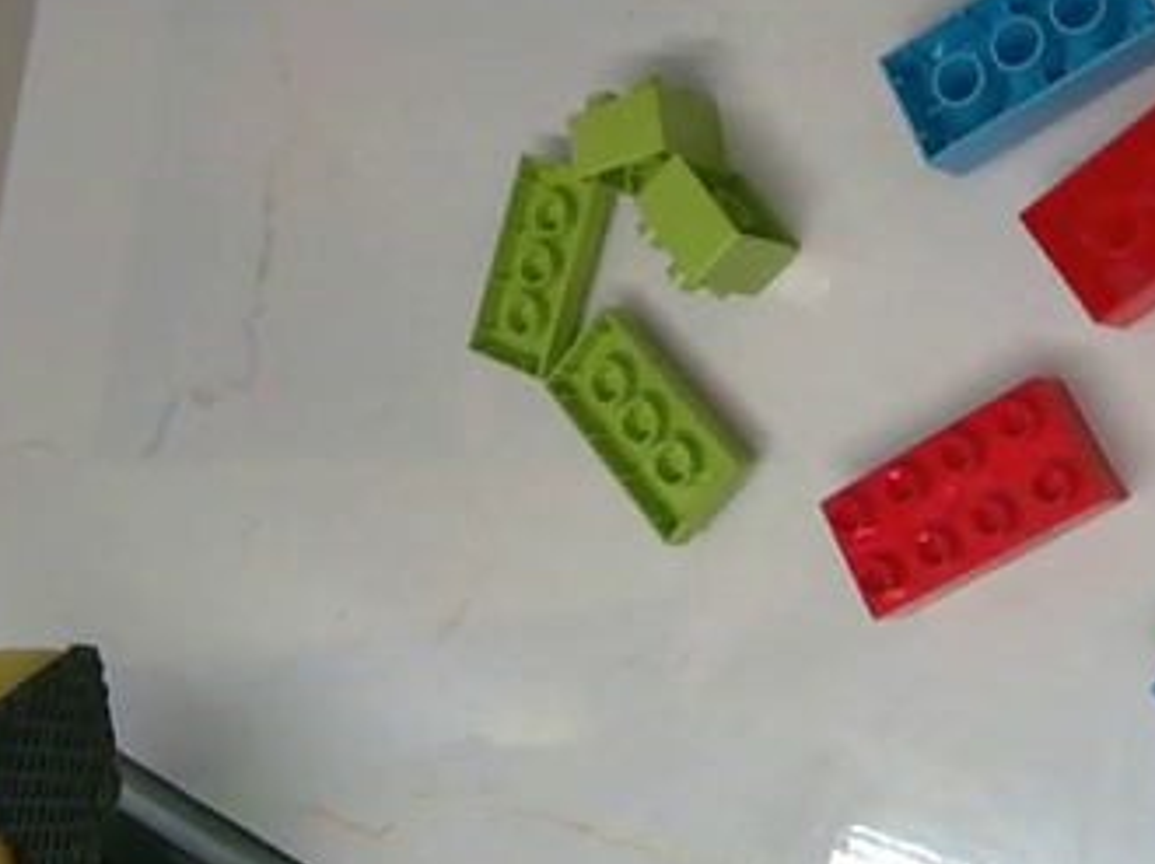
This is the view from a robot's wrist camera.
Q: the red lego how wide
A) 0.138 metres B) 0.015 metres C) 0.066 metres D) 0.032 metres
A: D
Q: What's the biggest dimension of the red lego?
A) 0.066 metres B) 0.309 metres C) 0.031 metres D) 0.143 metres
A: A
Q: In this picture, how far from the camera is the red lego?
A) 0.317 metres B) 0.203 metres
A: A
